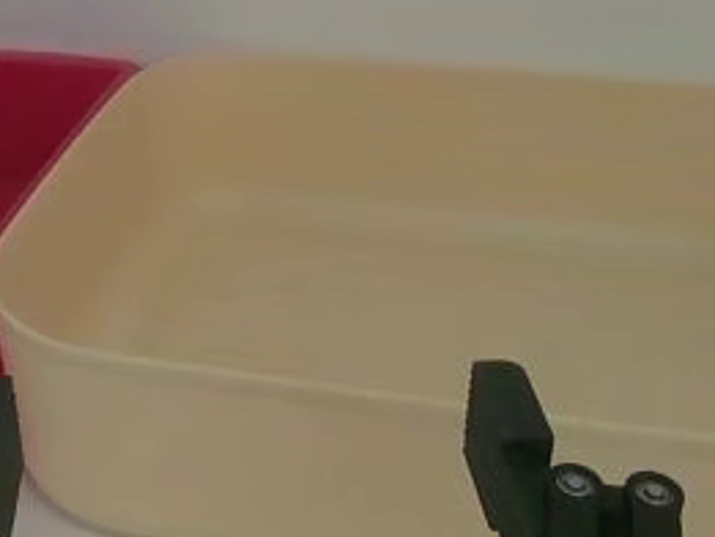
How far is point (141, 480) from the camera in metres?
0.32

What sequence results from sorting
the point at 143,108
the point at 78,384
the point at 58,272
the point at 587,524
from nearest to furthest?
the point at 587,524, the point at 78,384, the point at 58,272, the point at 143,108

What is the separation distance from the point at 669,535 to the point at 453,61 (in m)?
0.38

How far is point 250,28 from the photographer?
0.51 meters

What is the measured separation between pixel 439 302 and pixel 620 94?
124 millimetres

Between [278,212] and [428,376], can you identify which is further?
[278,212]

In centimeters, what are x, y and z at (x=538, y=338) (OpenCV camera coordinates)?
(7.0, 2.7, 44.7)

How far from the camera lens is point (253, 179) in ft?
1.68

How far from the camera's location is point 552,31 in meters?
0.49

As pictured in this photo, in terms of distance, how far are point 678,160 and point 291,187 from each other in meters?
0.17

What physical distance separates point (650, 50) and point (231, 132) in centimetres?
19.1

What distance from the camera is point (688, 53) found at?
0.49 meters

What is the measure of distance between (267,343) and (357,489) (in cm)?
13.1

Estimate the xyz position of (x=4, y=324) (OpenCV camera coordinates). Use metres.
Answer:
(-0.101, 0.016, 0.301)

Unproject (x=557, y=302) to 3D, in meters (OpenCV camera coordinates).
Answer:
(0.081, 0.013, 0.466)

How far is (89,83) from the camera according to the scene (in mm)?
501

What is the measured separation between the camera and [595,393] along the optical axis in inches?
16.65

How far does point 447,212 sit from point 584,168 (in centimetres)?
6.4

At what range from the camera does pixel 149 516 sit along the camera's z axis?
0.33 meters

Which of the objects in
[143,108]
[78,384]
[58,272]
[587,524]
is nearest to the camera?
[587,524]

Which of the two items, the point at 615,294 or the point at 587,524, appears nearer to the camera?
the point at 587,524

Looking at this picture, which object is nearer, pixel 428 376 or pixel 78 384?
pixel 78 384

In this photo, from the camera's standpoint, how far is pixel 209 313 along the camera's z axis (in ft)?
1.46
